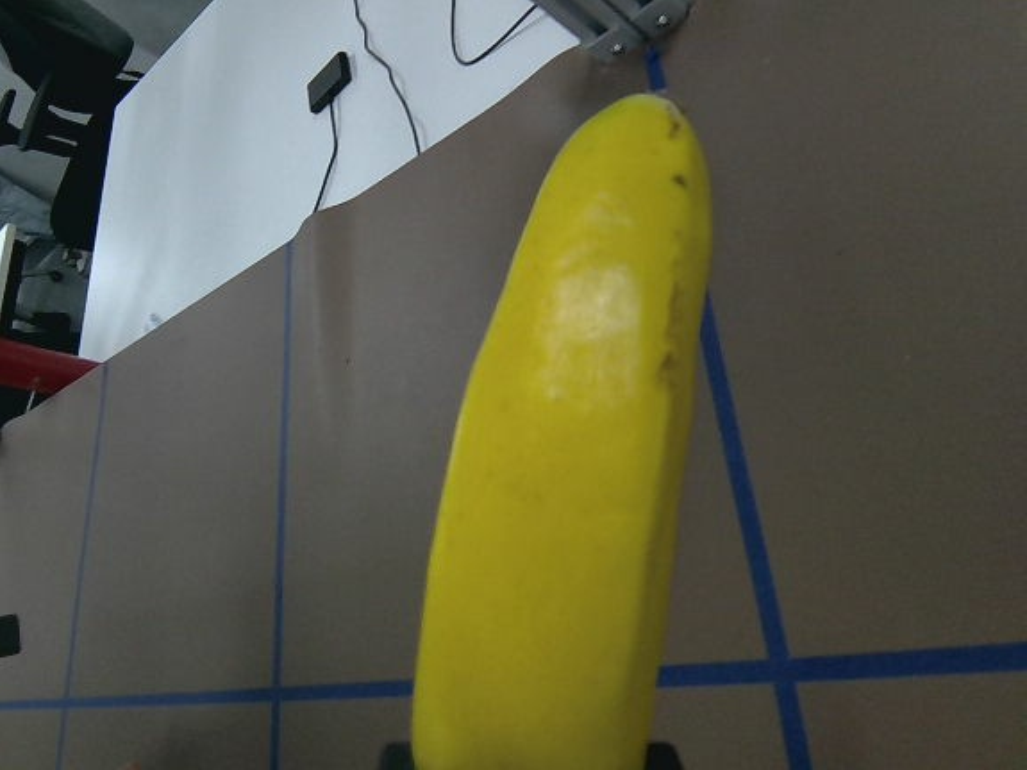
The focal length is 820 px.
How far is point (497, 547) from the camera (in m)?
0.130
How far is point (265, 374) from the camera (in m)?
0.715
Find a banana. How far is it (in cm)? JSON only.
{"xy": [556, 527], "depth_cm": 12.5}
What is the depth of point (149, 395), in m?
0.852
